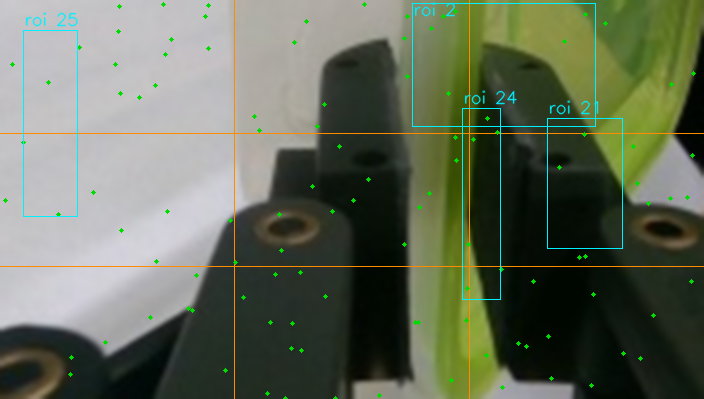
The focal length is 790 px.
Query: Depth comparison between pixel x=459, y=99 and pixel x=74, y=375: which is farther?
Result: pixel x=459, y=99
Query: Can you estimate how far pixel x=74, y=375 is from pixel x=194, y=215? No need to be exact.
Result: 212mm
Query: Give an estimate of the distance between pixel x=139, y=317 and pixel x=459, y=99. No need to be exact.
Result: 167mm
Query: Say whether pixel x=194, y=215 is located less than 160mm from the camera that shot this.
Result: no
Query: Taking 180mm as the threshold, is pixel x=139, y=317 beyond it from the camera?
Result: yes
